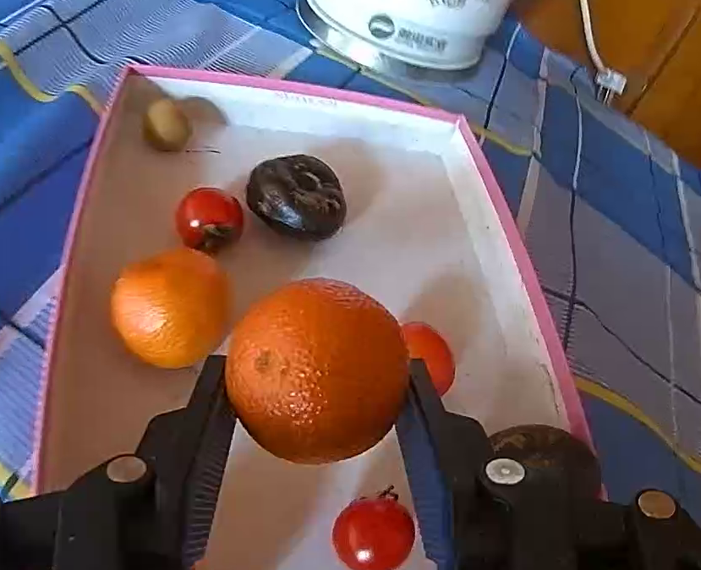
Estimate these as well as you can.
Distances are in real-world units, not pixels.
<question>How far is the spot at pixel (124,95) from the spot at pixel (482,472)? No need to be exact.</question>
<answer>23 cm</answer>
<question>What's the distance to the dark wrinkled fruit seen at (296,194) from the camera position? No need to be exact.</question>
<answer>21 cm</answer>
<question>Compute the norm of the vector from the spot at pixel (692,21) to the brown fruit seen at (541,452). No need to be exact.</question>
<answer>48 cm</answer>
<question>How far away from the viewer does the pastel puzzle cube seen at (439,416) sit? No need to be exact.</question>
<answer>This image doesn't seem to have a pastel puzzle cube in it.</answer>
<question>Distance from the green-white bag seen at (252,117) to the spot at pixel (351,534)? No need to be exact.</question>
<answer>I don't see a green-white bag.</answer>
